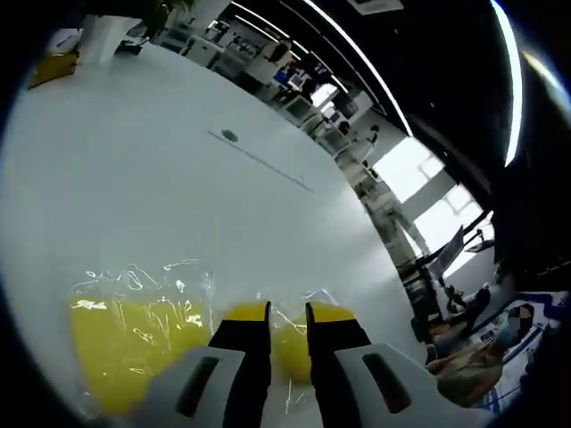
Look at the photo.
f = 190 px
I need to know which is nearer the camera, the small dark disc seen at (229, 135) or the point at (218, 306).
Closer: the point at (218, 306)
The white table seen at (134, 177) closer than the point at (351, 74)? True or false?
true
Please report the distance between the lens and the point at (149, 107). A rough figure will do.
The point at (149, 107) sits about 22cm away.
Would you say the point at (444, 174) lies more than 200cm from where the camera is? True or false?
true
